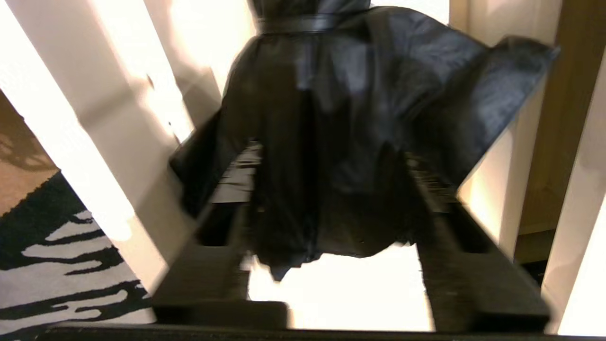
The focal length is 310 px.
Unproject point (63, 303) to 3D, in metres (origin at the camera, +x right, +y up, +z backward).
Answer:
(-0.609, -0.327, -0.763)

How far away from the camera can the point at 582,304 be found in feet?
0.480

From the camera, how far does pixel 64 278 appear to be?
716 millimetres

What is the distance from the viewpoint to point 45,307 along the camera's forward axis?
0.768 metres

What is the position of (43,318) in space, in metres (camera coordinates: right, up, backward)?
(-0.683, -0.378, -0.792)

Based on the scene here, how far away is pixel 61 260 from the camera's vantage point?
68.7cm

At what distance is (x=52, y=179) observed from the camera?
0.582 m

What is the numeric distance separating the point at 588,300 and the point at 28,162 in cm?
77.4

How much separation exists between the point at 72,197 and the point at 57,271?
0.229 meters

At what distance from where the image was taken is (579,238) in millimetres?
133

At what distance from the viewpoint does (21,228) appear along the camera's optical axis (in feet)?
2.101

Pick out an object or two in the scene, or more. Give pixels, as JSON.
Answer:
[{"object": "umbrella", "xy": [341, 119]}]

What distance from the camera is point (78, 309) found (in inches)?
30.42
